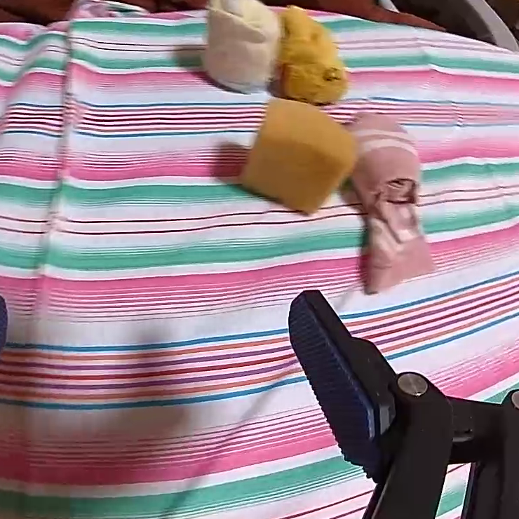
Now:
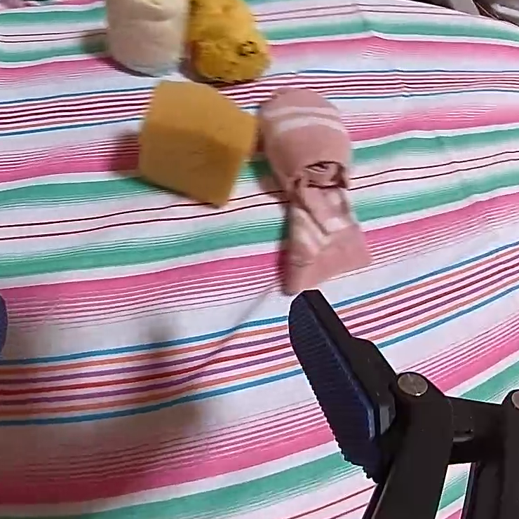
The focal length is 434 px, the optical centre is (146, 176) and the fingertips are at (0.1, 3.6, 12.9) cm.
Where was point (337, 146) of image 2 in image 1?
[411, 166]
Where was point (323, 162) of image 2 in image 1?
[400, 179]
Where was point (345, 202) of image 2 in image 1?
[414, 216]
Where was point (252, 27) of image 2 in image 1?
[336, 55]
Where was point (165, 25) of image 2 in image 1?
[262, 47]
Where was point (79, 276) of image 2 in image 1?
[186, 270]
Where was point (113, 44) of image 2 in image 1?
[210, 60]
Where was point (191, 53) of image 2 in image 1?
[280, 75]
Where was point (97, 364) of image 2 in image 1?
[193, 352]
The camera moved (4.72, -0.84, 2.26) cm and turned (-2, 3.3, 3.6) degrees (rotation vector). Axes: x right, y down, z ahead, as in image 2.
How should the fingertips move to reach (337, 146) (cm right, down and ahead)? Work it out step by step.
Match in image 1: (411, 166)
Lens distortion: too large to triangulate
Depth by eye ≈ 22.6 cm
Right of the camera ≈ 10.7 cm
Down from the camera ≈ -1.7 cm
From the fingertips = (right, down, depth) − fingertips = (10.7, -1.7, 22.6) − (0.1, 3.6, 12.9) = (10.6, -5.3, 9.7) cm
Is that point where the fingertips would close? no
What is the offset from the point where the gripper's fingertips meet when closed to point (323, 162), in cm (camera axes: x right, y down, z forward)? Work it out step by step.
Match in image 1: (400, 179)
Lens distortion: too large to triangulate
Depth by eye ≈ 22.1 cm
Right of the camera ≈ 9.6 cm
Down from the camera ≈ -0.8 cm
From the fingertips = (right, down, depth) − fingertips = (9.6, -0.8, 22.1) − (0.1, 3.6, 12.9) = (9.5, -4.4, 9.2) cm
Is that point where the fingertips would close? no
